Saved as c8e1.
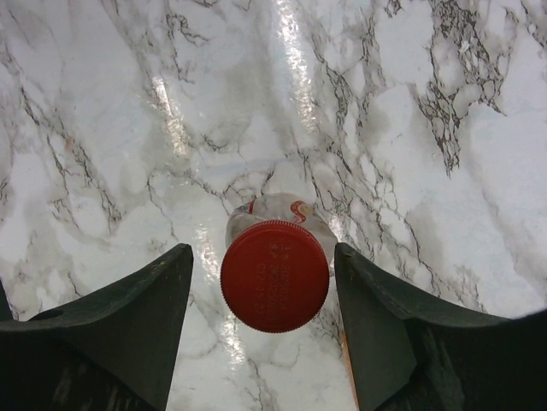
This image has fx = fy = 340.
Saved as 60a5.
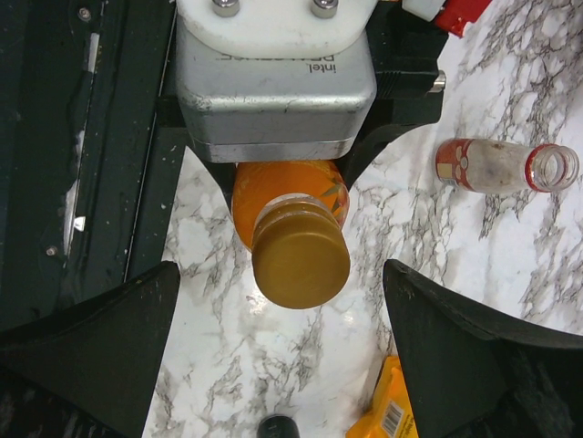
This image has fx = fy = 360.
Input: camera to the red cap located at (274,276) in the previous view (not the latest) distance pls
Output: about 11.9 centimetres
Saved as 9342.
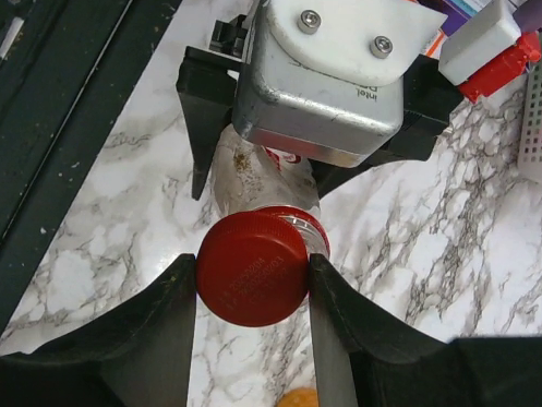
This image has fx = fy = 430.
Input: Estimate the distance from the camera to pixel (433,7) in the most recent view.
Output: about 43.6 centimetres
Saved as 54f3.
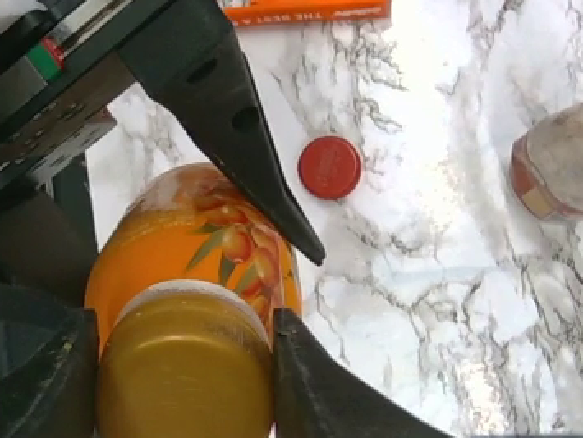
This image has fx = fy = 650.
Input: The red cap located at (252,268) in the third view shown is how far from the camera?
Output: about 13.7 centimetres
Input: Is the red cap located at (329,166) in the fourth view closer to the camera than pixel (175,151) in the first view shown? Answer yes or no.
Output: no
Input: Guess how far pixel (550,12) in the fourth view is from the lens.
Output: about 41.4 centimetres
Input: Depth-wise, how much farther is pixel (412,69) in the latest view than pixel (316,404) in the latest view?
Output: about 33.4 centimetres
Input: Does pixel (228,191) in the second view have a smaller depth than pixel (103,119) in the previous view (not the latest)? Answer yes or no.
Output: yes
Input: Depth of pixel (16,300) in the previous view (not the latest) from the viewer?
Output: about 37.6 centimetres
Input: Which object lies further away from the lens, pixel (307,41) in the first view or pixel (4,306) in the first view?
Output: pixel (4,306) in the first view
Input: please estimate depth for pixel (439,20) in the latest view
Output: about 42.3 centimetres
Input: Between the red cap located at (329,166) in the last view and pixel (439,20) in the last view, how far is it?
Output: about 11.6 centimetres
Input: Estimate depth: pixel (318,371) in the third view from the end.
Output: about 47.1 centimetres
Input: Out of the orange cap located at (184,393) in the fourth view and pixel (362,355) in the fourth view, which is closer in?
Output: the orange cap located at (184,393) in the fourth view
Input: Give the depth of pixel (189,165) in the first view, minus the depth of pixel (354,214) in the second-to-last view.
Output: -19.9 centimetres
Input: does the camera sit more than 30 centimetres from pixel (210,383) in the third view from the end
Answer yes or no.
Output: yes
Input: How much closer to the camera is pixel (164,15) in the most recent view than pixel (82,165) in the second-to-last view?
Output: 25.7 centimetres
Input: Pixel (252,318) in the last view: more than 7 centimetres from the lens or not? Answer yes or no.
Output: yes
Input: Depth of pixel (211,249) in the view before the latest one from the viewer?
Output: about 13.4 centimetres
